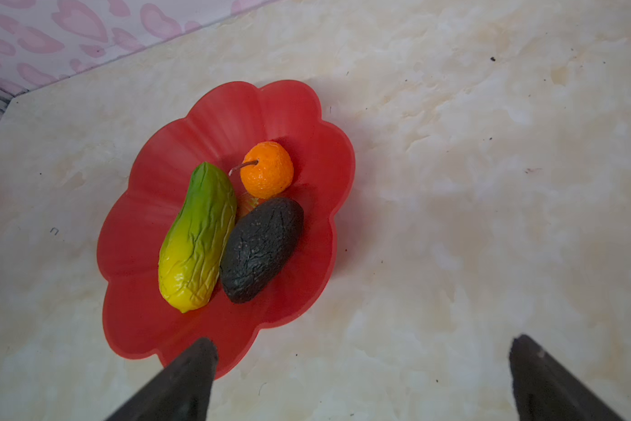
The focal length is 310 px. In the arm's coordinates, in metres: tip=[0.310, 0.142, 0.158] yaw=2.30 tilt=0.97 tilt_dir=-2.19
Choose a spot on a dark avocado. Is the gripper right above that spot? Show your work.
Dark avocado: at (263, 238)
Going straight down, the gripper lands at: (420, 348)
Gap right in the picture ≈ -0.111 m
Gap up in the picture ≈ 0.074 m
Picture right, in the arm's axes = (cos(yaw), sin(yaw)) = (cos(2.30), sin(2.30)) = (-0.666, 0.746)
Picture up, in the arm's axes = (-sin(yaw), cos(yaw)) = (-0.746, -0.666)
Move = gap right · picture right + gap up · picture up = -0.111 · (-0.666, 0.746) + 0.074 · (-0.746, -0.666) = (0.019, -0.132) m
Goal = tip + move = (0.310, 0.142) + (0.019, -0.132) = (0.329, 0.010) m
Length of the move = √(0.019² + (-0.132)²) = 0.133 m
Lined up (within 0.02 m)? 0.133 ≥ 0.02, so no
